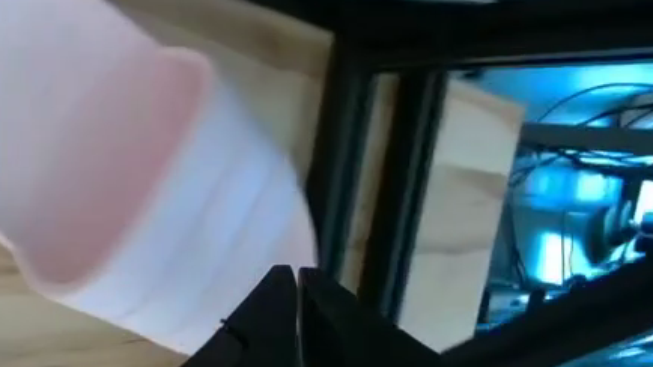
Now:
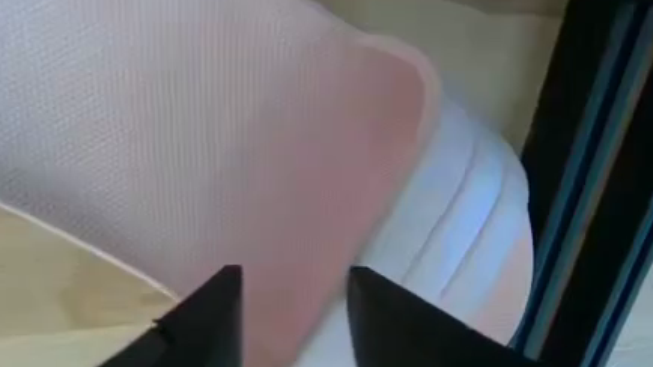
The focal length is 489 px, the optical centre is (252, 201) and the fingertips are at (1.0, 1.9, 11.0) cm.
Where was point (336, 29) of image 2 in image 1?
[145, 43]
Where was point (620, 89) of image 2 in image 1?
[368, 137]
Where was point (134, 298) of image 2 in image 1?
out of view
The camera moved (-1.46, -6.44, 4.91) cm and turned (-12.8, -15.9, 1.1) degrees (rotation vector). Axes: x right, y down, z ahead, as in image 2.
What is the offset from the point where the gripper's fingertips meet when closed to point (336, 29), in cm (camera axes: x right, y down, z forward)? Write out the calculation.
Same point in image 1: (145, 43)
Lens distortion: small
Without the rotation = (145, 43) rotated by (12.8, 15.9, -1.1) degrees = (275, -83)
Disparity in y = -83 - 29 = -112 px
Pixels from centre = -83 - 201 = -284 px
Depth = (focal length * move down - pixels from centre * move ahead) / disparity = (489 * (-6.44) - (-284) * 4.91) / (-112) = (-3149.16 - (-1394.44)) / (-112) = -1754.72 / (-112) = 15.7 cm
Right of the camera = (x - centre x) * depth / focal length = (336 - 252) * 15.7 / 489 = 2.7 cm
Down from the camera = (y - centre y) * depth / focal length = (29 - 201) * 15.7 / 489 = -5.5 cm
Offset = (right, down, depth) - fingertips = (2.7, -5.5, 15.7) - (1.0, 1.9, 11.0) = (1.7, -7.4, 4.7) cm
Between the fingers? no
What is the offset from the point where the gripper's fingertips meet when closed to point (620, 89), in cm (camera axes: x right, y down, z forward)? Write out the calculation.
Same point in image 1: (368, 137)
Lens distortion: small
Without the rotation = (368, 137) rotated by (12.8, 15.9, -1.1) degrees = (537, 0)
Disparity in y = 0 - 89 = -89 px
Pixels from centre = 0 - 201 = -201 px
Depth = (focal length * move down - pixels from centre * move ahead) / disparity = (489 * (-6.44) - (-201) * 4.91) / (-89) = (-3149.16 - (-986.91)) / (-89) = -2162.25 / (-89) = 24.3 cm
Right of the camera: about 18.6 cm
Down from the camera: about -5.7 cm
Offset = (right, down, depth) - fingertips = (18.6, -5.7, 24.3) - (1.0, 1.9, 11.0) = (17.6, -7.6, 13.3) cm
Between the fingers? no
